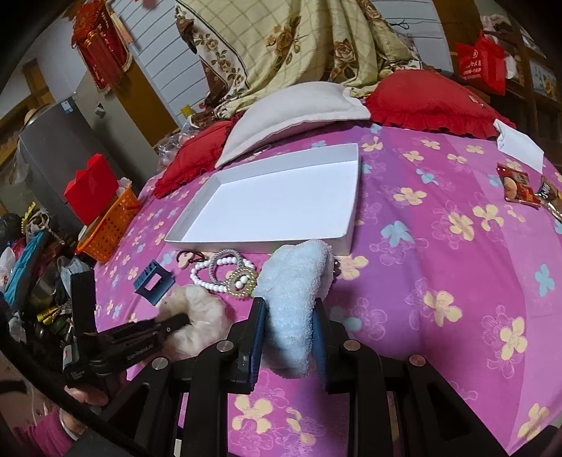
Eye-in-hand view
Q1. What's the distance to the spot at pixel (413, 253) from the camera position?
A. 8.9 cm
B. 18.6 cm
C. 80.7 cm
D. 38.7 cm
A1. B

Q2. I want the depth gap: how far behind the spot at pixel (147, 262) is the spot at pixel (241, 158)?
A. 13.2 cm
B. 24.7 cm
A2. A

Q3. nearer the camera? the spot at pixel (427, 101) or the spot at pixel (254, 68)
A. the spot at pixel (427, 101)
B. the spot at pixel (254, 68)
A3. A

